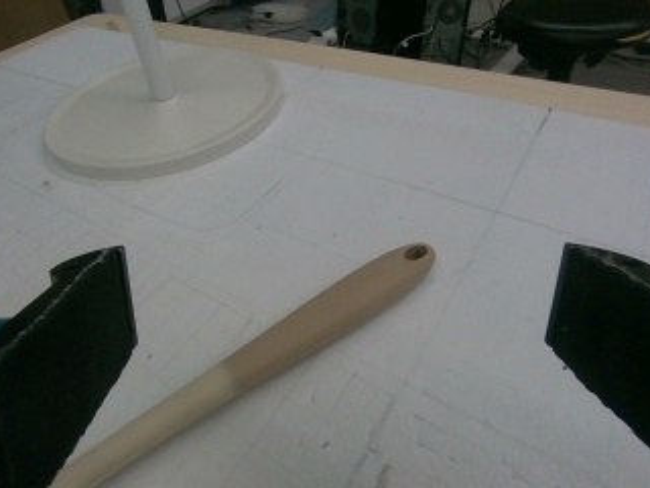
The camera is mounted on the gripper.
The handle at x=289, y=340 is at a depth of 18.9 cm.
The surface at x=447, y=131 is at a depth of 31.9 cm.
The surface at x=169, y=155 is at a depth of 30.6 cm.
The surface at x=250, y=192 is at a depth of 28.8 cm.
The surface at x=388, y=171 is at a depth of 29.2 cm.
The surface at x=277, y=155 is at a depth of 31.6 cm.
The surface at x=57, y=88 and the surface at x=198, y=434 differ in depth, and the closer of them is the surface at x=198, y=434.
